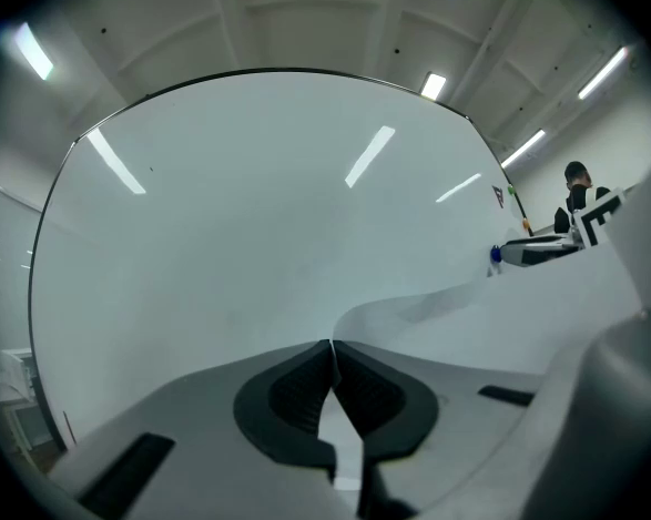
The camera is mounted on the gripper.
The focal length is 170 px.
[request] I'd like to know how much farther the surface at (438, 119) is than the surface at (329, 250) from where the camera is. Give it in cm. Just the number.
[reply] 12.8
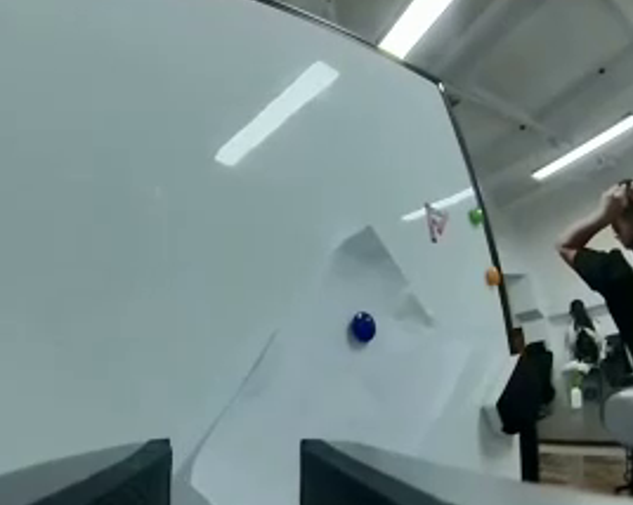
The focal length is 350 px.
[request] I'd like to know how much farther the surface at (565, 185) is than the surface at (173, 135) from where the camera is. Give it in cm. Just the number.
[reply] 437.7
